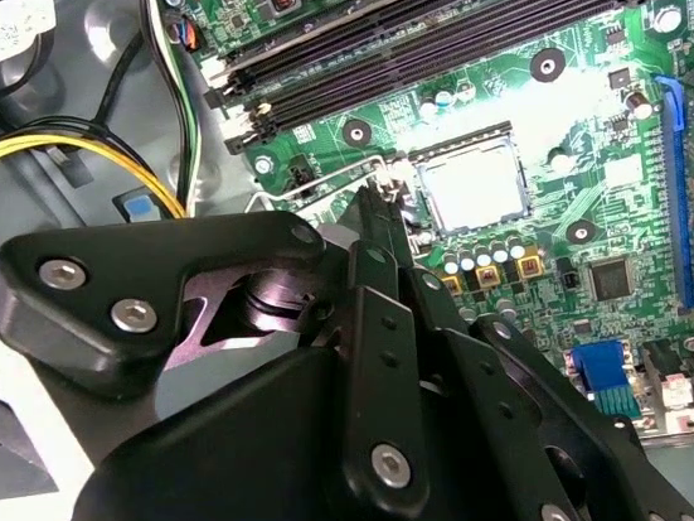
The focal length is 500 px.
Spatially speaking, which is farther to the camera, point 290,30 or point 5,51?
point 290,30

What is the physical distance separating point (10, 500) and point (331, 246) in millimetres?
103

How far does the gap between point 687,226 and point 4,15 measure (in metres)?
0.237

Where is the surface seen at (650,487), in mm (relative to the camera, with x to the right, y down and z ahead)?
(54, 40, 90)

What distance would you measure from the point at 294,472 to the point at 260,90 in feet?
0.543

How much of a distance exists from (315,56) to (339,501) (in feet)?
0.529

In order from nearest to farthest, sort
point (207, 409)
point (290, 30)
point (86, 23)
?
point (207, 409) < point (290, 30) < point (86, 23)

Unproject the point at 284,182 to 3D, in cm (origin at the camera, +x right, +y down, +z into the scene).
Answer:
(-2.8, -3.5, 22.2)

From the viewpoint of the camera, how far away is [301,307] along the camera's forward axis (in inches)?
4.48

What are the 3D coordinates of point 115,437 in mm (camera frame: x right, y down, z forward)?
(-31, 24, 67)

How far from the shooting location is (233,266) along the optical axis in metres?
0.096

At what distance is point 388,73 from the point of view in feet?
0.603

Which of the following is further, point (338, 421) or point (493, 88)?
point (493, 88)

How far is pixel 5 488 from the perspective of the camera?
12.6 cm

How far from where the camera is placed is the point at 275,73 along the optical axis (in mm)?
189

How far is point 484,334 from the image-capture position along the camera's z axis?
0.392 feet

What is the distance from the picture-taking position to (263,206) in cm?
24.1

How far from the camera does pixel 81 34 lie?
205mm

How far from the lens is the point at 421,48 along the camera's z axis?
0.585 feet

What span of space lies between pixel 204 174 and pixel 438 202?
110 millimetres

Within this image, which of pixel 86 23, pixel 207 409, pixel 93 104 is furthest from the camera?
pixel 93 104

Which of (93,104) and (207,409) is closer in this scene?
(207,409)
